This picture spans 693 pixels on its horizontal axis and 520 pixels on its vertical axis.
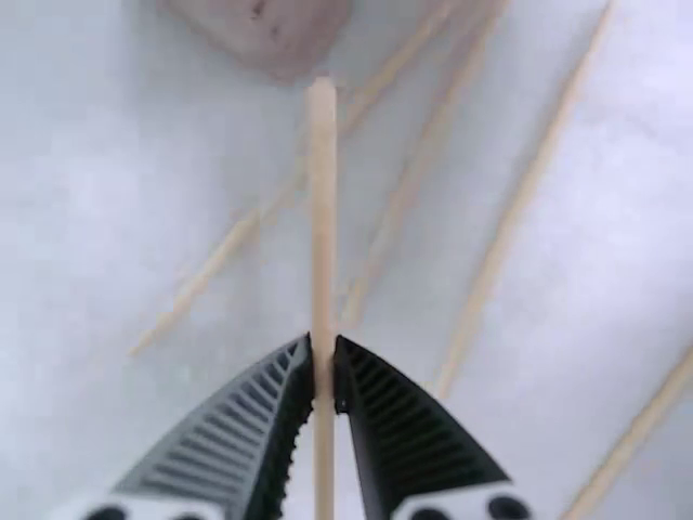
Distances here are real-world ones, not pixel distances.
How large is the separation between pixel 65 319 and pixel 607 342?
193 mm

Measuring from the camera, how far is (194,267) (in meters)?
0.172

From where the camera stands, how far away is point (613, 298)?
16.6cm

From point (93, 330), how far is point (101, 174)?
5.8 cm

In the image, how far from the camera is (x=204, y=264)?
0.563 feet

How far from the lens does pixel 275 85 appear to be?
15.4cm

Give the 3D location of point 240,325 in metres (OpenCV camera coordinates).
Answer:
(-0.034, 0.026, 0.176)

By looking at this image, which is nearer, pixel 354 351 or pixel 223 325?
pixel 354 351

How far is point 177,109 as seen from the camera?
0.513ft

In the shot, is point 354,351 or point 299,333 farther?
point 299,333

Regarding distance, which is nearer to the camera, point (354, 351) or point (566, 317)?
point (354, 351)

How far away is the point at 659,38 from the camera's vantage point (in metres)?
0.144

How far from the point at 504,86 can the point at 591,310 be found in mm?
80

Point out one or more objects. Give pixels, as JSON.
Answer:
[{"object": "single wooden chopstick", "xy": [323, 194]}]

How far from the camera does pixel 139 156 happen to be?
0.161m

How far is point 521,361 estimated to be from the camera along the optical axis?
174 millimetres

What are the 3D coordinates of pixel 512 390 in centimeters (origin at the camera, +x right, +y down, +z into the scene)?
(6.3, 4.9, 17.7)

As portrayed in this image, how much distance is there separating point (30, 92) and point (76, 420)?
0.394 ft
